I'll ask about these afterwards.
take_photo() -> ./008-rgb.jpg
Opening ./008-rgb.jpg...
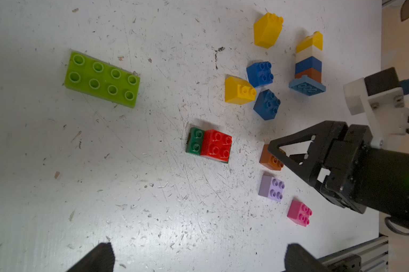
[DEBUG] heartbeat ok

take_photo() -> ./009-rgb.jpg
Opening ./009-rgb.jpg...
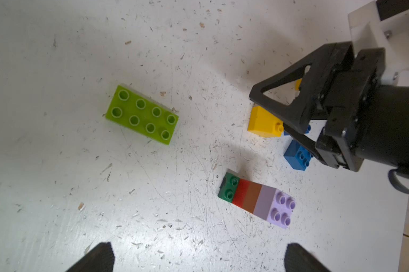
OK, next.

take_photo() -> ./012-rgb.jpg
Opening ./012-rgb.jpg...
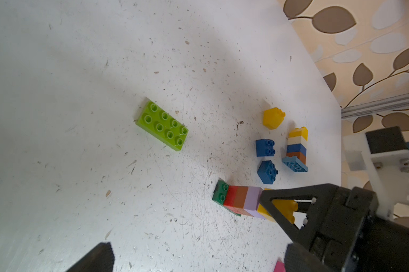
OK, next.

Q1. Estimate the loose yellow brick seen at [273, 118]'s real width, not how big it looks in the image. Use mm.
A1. 42 mm.

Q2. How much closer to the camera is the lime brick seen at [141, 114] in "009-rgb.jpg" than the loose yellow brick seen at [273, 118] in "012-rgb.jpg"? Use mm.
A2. 193 mm.

